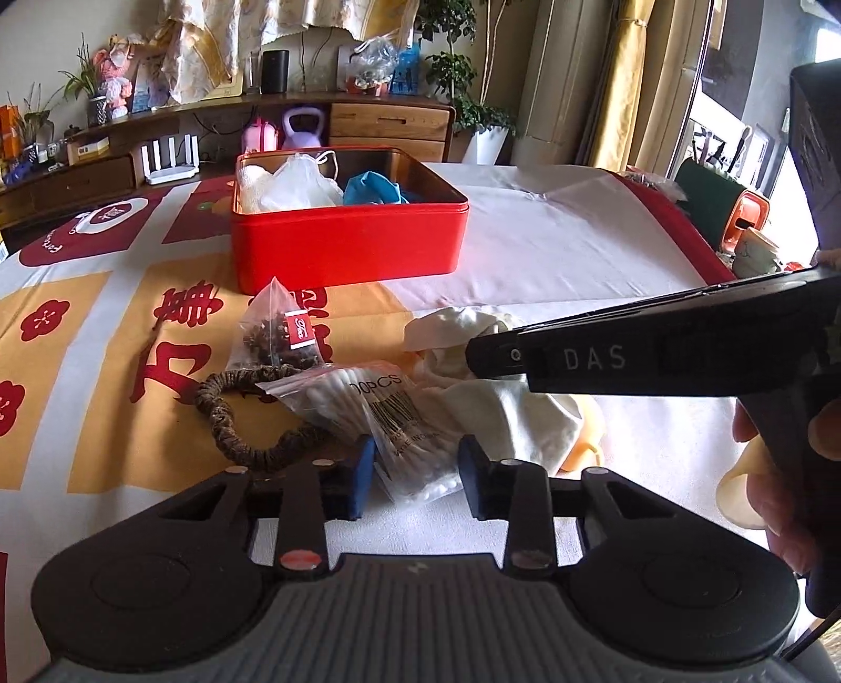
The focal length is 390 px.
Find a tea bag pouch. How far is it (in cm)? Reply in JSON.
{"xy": [279, 331], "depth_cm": 19.7}
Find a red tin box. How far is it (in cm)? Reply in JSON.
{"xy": [347, 252], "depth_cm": 26.9}
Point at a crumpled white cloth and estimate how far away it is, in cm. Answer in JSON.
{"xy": [505, 415], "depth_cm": 15.1}
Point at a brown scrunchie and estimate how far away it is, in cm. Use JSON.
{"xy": [247, 415], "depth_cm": 18.4}
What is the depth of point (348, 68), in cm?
135.3
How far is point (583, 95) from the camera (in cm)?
136.1
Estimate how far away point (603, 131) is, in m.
1.334
